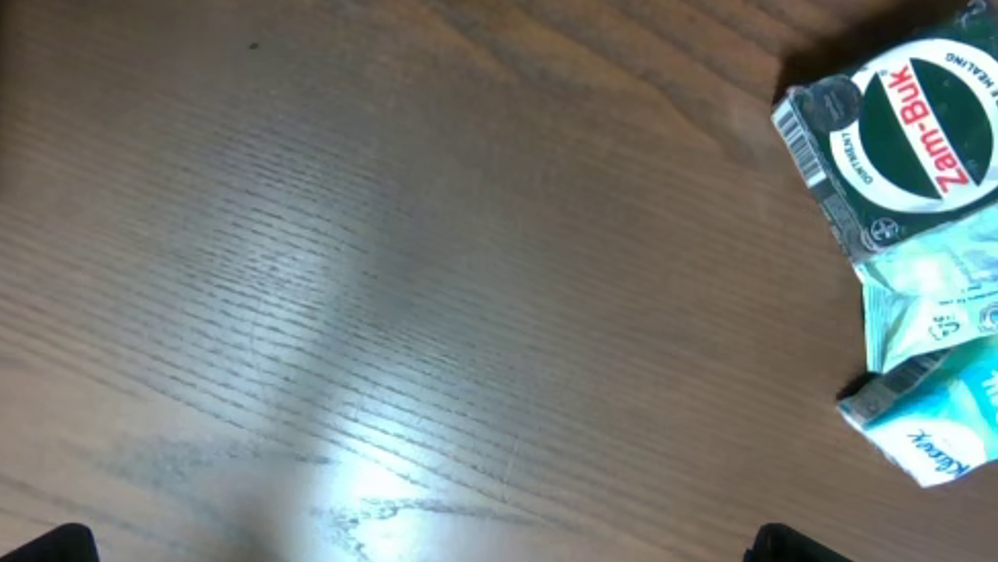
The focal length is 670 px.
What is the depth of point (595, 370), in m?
0.28
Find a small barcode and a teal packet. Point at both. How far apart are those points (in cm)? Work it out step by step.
Small barcode: at (785, 115), depth ~ 23.0 cm
Teal packet: at (968, 400), depth ~ 25.3 cm
Difference in the image plane ~ 13.1 cm
Depth difference = 25.3 - 23.0 = 2.3 cm
Distance = sqrt(difference in the image plane**2 + depth difference**2) = sqrt(13.1**2 + 2.3**2) = 13.3 cm
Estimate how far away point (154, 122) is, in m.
0.25
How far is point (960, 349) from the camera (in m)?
0.25
